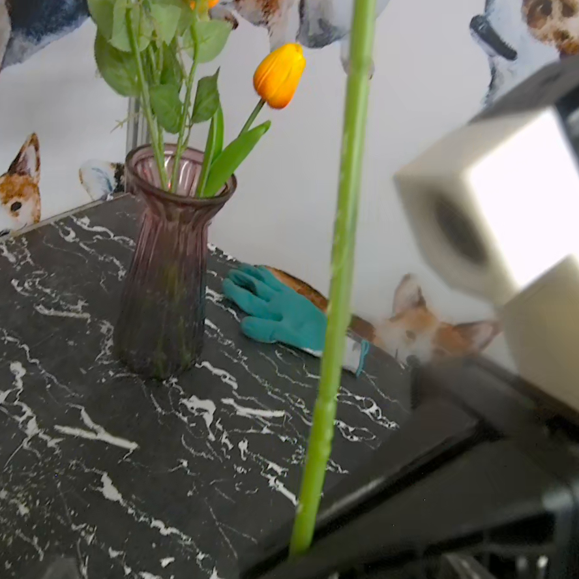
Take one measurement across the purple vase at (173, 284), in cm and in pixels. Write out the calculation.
Physical size ~ 21.9 cm
Edges: (167, 377), (182, 155)
Size in pixels = sqrt((182 - 167)**2 + (377 - 155)**2) = 223 px
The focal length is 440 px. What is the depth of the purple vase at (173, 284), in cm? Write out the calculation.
Distance = focal length * physical size / size in pixels = 440 * 21.9 / 223 = 43.2 cm
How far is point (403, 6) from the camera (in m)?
0.517
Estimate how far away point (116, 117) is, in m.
0.689
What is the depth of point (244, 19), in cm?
61.1
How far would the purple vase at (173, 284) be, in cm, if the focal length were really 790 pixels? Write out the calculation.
Distance = focal length * physical size / size in pixels = 790 * 21.9 / 223 = 77.6 cm
